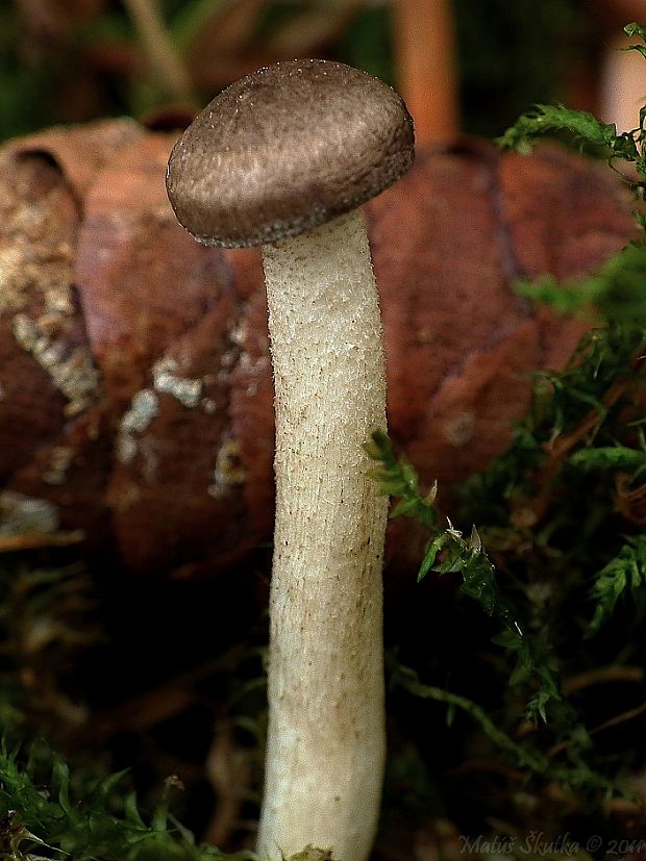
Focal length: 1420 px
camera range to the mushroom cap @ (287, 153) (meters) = 0.089
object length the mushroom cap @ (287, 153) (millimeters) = 16
